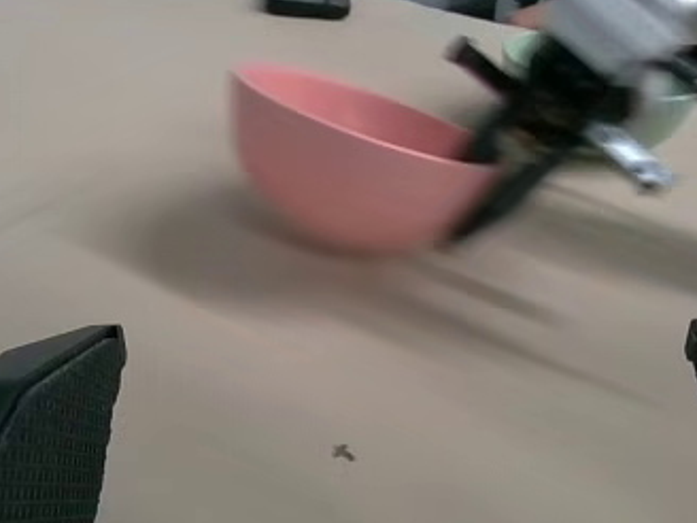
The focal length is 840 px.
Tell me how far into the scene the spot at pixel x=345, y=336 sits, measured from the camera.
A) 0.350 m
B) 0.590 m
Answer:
A)
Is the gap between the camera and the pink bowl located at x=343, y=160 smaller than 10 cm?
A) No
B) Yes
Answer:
A)
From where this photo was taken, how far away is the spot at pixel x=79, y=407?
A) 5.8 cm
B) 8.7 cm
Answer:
B)
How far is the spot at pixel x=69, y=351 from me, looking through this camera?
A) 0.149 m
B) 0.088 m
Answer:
B)
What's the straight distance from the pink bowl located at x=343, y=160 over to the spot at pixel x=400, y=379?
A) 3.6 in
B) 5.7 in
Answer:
A)
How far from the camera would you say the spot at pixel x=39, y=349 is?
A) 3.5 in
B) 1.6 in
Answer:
A)
